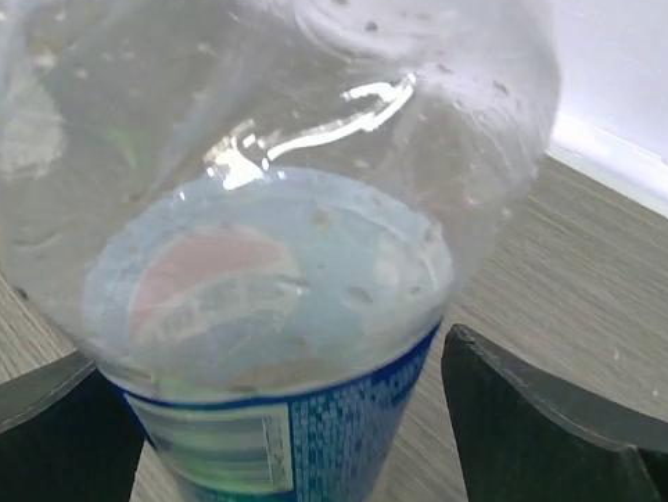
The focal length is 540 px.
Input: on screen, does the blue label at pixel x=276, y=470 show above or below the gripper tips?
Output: Below
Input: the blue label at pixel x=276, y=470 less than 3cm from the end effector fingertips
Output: No
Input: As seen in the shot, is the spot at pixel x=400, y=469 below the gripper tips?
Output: Yes
